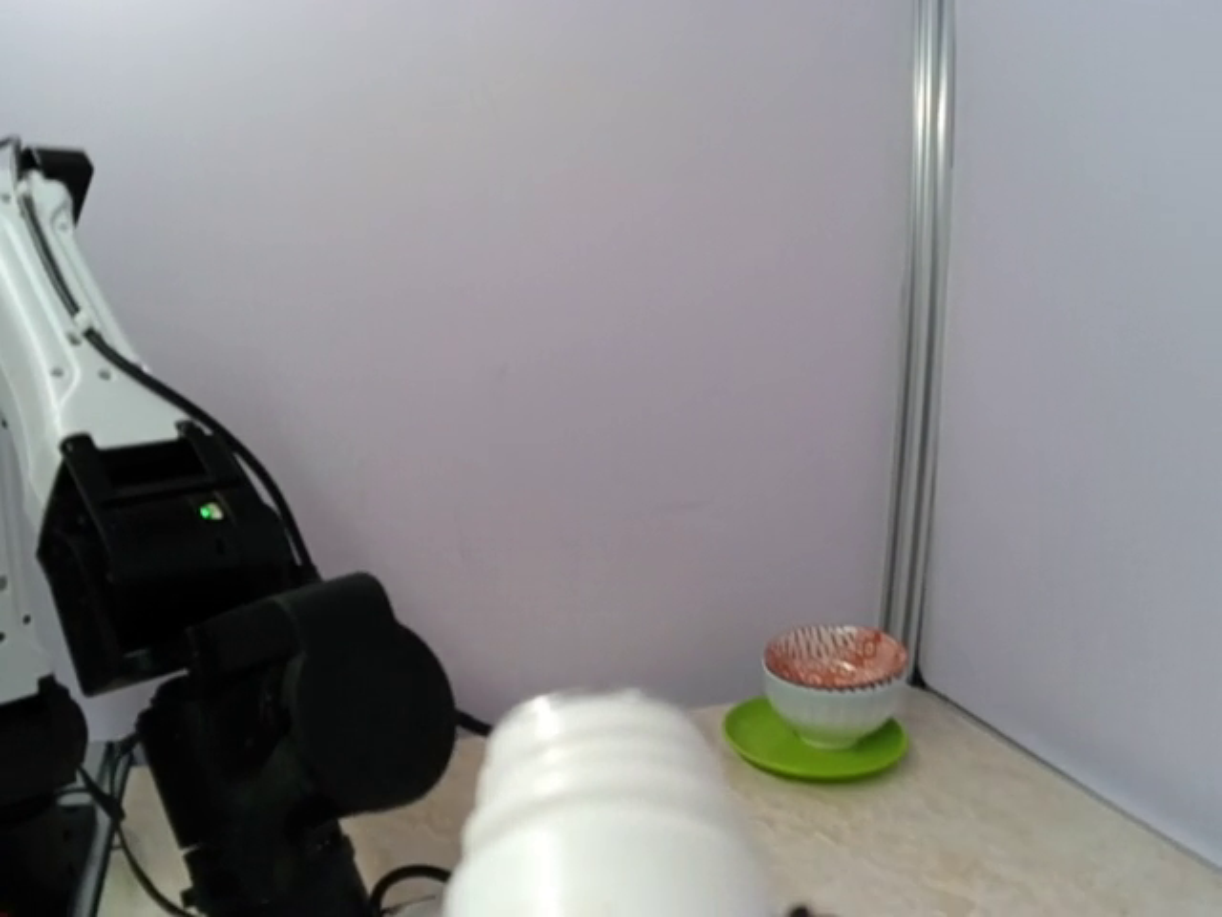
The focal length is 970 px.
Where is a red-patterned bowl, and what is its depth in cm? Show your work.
Location: (829, 658)
Edges: (764, 657), (905, 657)
Span in the image = 905 − 764 = 141 px
Physical span ≈ 11.9 cm
Distance = focal length × physical span / span in the image = 970 × 11.9 / 141 = 81.9 cm
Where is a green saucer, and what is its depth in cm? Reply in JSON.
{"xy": [757, 734], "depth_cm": 79.5}
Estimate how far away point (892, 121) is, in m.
0.89
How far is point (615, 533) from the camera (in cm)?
86.1
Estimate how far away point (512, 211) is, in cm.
78.0
